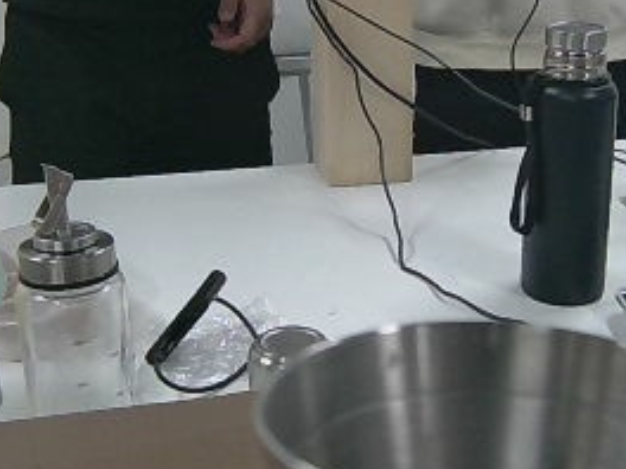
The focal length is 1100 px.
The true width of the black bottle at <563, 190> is 7 cm.
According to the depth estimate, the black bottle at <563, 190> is 87 cm from the camera.
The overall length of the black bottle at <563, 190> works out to 23 cm.
